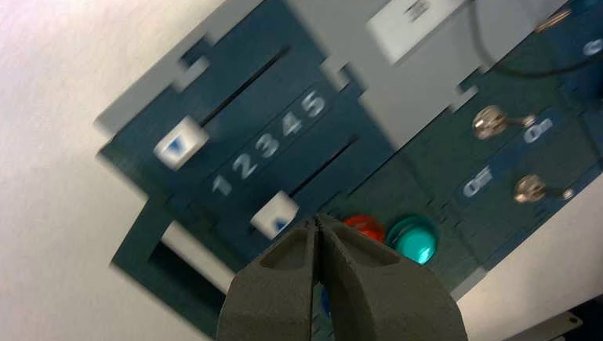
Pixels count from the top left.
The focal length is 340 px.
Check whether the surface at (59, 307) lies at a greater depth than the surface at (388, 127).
yep
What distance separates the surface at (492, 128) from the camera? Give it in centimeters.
roughly 18.7 centimeters
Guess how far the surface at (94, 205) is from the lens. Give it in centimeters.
roughly 23.7 centimeters
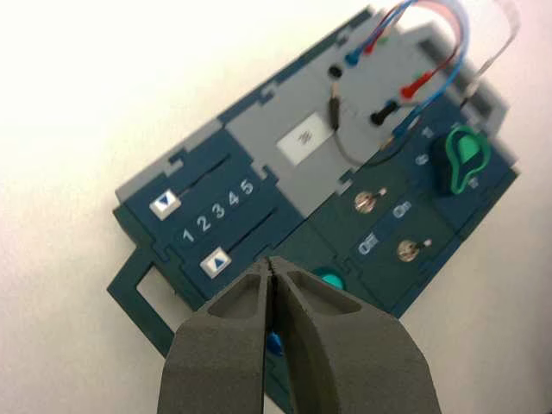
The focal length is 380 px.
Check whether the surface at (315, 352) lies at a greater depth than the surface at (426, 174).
nope
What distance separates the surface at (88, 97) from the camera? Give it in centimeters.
roughly 35.6 centimeters
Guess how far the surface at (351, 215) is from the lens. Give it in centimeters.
roughly 31.4 centimeters
